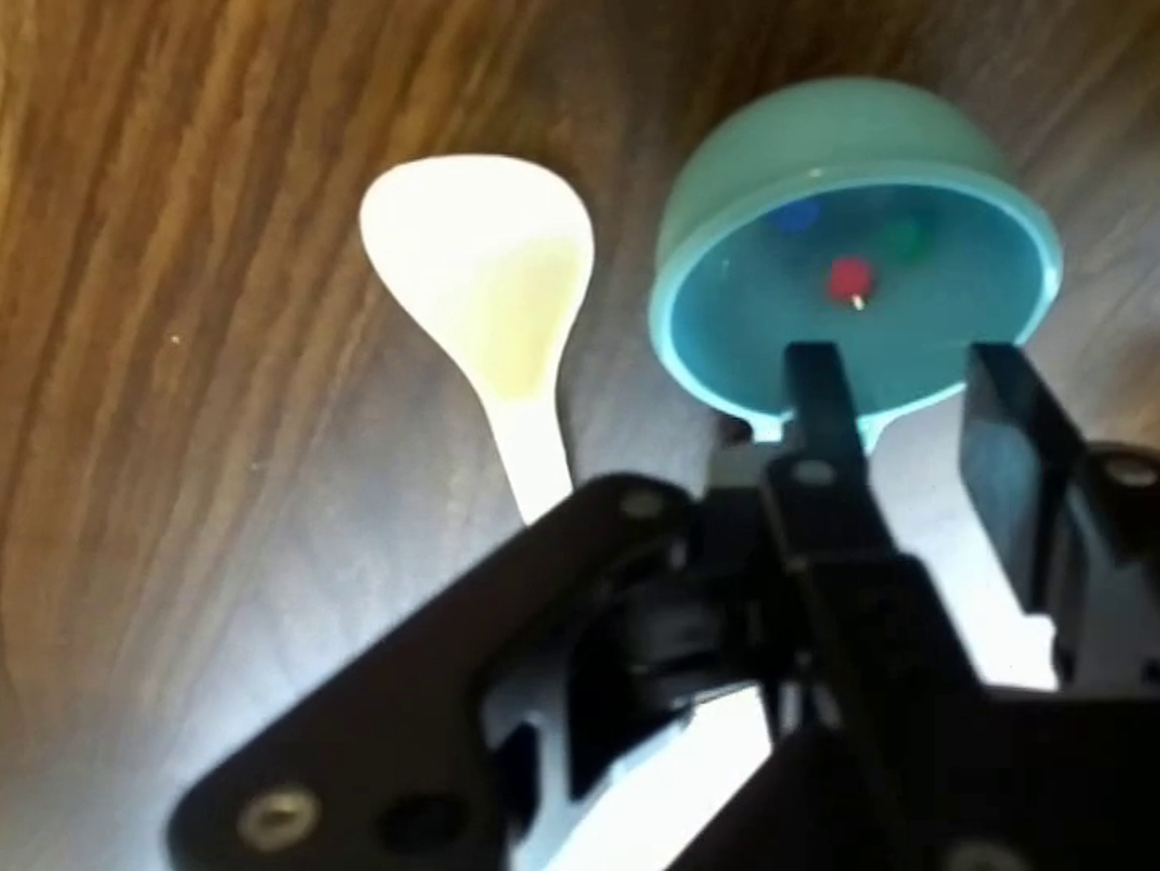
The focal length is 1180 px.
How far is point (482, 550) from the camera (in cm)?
26.9
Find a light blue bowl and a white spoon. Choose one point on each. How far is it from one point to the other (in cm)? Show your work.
Light blue bowl: pixel (860, 145), depth ≈ 16.0 cm
White spoon: pixel (474, 222), depth ≈ 19.5 cm
Difference across the image ≈ 5.9 cm
Depth difference = 19.5 - 16.0 = 3.5 cm
Distance = sqrt(difference across the image^2 + depth difference^2) = sqrt(5.9^2 + 3.5^2) = 6.9 cm
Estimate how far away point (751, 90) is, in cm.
19.0
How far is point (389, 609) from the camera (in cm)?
28.2
